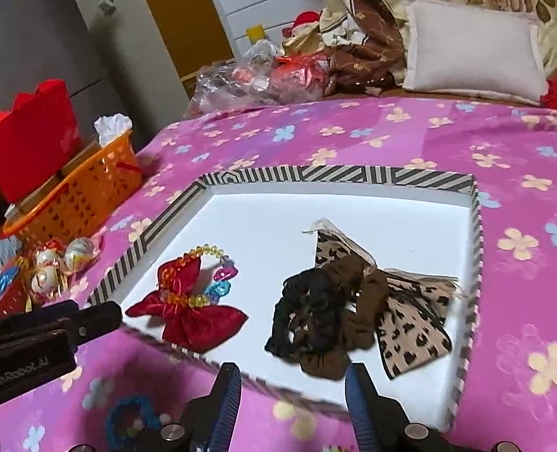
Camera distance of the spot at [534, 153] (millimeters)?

323 mm

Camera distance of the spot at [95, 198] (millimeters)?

520 mm

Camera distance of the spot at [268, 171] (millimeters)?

362 mm

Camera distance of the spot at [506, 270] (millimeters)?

200 mm

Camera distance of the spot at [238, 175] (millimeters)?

388 mm

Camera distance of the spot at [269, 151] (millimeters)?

516 mm

